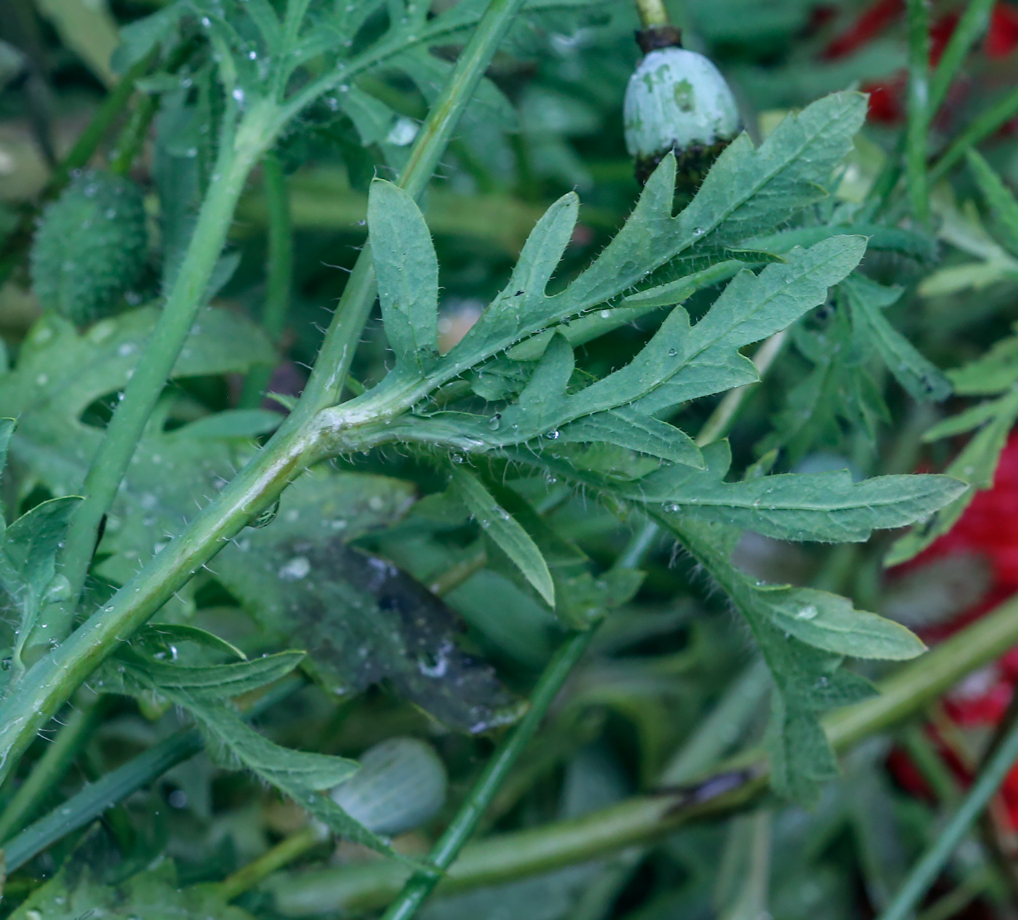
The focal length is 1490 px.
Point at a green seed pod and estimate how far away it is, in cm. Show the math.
Pixel: (89, 246)
Endpoints: (66, 316), (115, 177)
Span in pixels = √((115 − 66)² + (316 − 177)²) = 147 px
Real span ≈ 1.8 cm
Depth = focal length × real span ÷ span in pixels = 1490 × 1.8 ÷ 147 = 18.2 cm
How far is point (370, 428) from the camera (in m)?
0.130
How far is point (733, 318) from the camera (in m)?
0.128
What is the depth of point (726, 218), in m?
0.131
